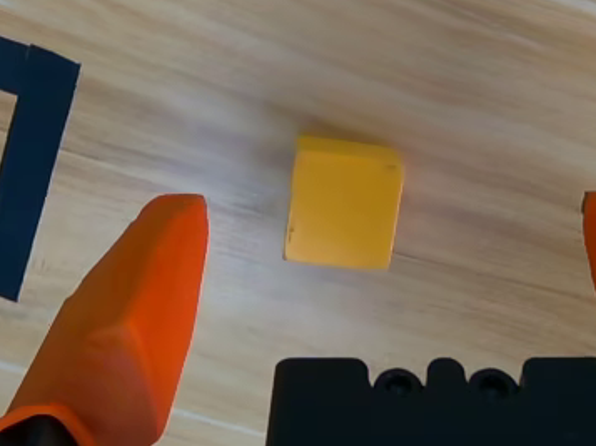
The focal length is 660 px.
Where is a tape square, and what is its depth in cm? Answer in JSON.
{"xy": [24, 171], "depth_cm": 25.8}
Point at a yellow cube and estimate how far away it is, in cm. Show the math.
Location: (343, 201)
Edge pixels: (290, 197), (398, 210)
Size in the image = √((398 − 290)² + (210 − 197)²) = 109 px
Actual size ≈ 3.8 cm
Depth = focal length × actual size / size in the image = 660 × 3.8 / 109 = 23.0 cm
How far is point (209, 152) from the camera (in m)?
0.26
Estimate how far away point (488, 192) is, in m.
0.27
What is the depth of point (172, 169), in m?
0.26
